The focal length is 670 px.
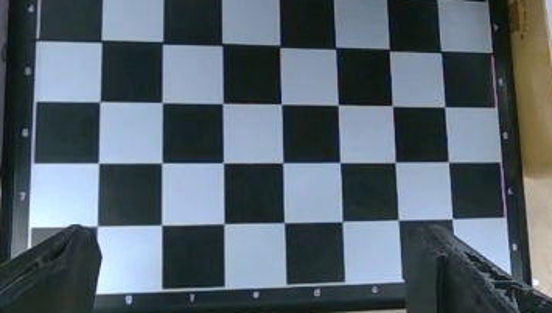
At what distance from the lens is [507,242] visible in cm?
37.3

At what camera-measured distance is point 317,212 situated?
35.6cm

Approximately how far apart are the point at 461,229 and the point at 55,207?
0.703ft

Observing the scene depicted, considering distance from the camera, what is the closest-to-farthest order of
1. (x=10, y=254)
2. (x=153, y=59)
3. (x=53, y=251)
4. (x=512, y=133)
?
(x=53, y=251) → (x=10, y=254) → (x=153, y=59) → (x=512, y=133)

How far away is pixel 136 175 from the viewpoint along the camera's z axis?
0.342 meters

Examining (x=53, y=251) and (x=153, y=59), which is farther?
(x=153, y=59)

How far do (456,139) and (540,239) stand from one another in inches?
3.24

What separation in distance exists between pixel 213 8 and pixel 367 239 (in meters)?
0.149

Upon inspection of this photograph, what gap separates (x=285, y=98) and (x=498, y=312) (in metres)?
0.273

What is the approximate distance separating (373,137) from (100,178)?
14.6 cm

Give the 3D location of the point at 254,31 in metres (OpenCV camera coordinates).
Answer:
(-0.012, -0.068, 0.363)

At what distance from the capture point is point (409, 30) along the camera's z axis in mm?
379

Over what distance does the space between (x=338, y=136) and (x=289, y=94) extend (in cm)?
3.5

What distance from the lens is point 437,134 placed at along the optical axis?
374 millimetres

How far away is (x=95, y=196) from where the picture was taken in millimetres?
337

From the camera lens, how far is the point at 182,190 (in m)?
0.345

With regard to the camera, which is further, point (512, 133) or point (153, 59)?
point (512, 133)

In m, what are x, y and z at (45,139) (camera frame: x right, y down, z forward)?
(-0.115, -0.009, 0.337)

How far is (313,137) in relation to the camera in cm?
36.0

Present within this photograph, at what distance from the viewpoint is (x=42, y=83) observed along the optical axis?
340mm

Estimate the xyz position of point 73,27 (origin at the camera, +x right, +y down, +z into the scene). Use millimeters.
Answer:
(-105, -67, 347)

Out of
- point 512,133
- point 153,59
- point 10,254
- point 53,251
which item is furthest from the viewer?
point 512,133
